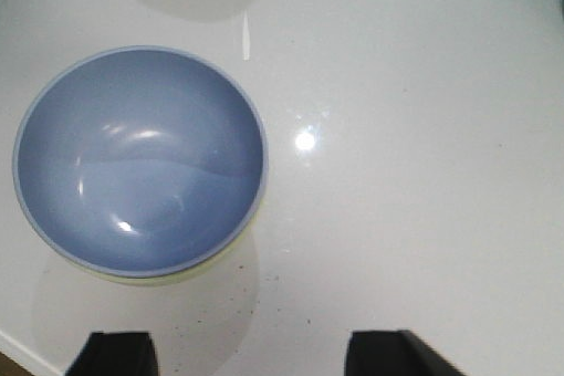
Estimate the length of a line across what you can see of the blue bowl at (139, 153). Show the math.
True size ≈ 13.3 cm
Edge pixels: (13, 162), (265, 162)
Apparent size = 265 − 13 = 252 px
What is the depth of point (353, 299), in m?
0.331
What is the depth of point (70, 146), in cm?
32.5
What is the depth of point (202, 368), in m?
0.317
